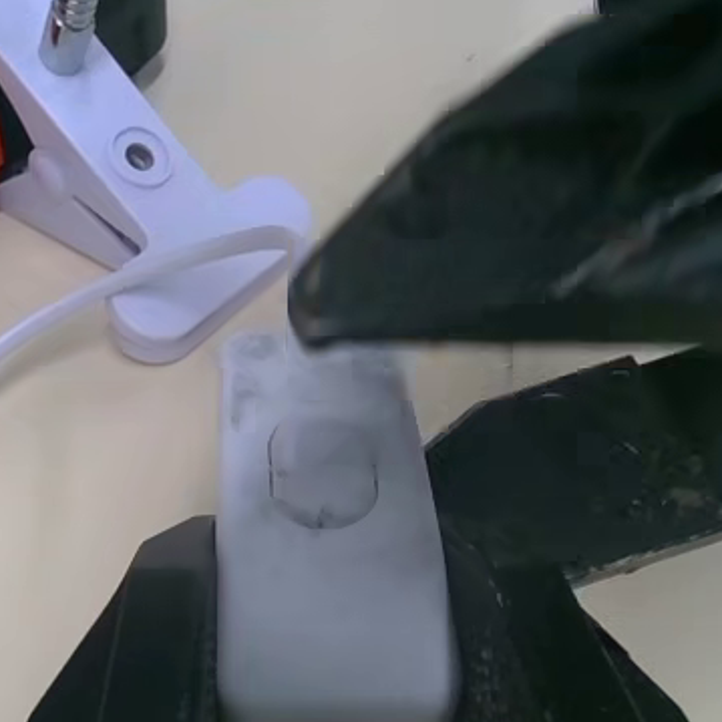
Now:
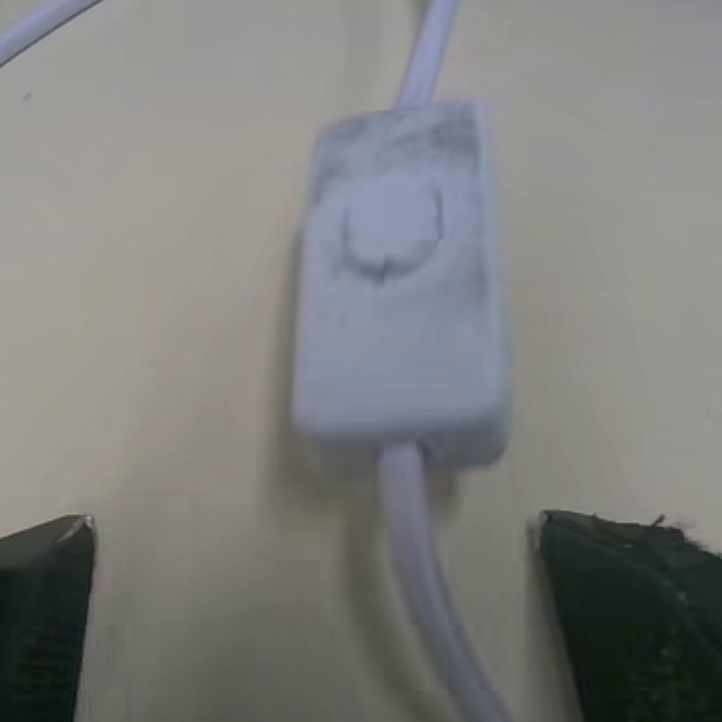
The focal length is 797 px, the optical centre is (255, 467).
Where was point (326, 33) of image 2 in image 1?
[43, 525]
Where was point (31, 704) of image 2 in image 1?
on the gripper
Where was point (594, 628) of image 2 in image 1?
on the gripper
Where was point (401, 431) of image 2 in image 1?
moved
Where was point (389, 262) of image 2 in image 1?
moved
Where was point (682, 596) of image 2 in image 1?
on the gripper
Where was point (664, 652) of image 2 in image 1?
on the gripper
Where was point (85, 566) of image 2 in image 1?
on the gripper
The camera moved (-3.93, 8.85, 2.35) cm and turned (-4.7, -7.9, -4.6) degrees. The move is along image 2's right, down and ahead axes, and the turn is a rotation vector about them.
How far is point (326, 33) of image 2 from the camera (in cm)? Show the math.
Match in image 1: (43, 525)
Lens distortion: too large to triangulate
Depth by eye ≈ 16.9 cm
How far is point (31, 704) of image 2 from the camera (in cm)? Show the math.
Match in image 1: it moves with the camera, so can't triangulate
Depth by eye ≈ 7.4 cm
